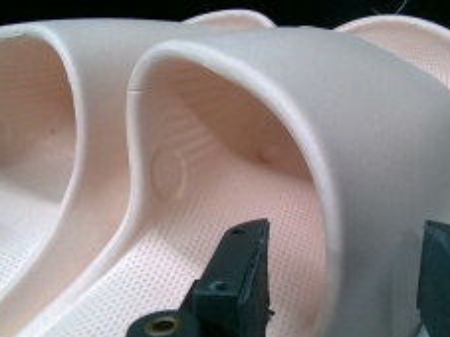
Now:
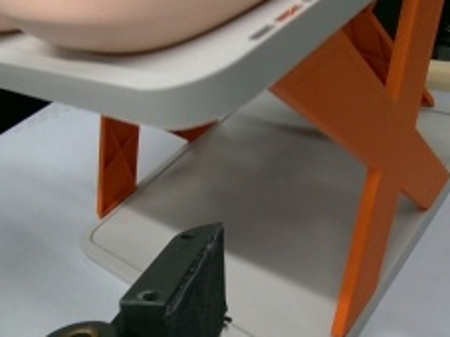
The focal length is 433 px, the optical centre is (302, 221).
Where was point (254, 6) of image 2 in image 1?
out of view
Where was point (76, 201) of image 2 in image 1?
out of view
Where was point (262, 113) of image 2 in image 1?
hidden
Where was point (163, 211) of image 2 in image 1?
out of view
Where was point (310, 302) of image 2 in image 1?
out of view
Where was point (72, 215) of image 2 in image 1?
out of view
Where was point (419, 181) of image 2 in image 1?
out of view
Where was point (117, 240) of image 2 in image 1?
out of view
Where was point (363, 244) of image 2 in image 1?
out of view
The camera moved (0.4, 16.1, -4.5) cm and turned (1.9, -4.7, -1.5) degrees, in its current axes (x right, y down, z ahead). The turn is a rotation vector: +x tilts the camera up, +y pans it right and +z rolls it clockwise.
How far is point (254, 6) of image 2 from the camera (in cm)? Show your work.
Same point in image 1: out of view, so can't triangulate
Depth by eye: about 14.8 cm
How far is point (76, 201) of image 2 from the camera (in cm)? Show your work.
Same point in image 1: out of view, so can't triangulate
Depth by eye: about 40.1 cm
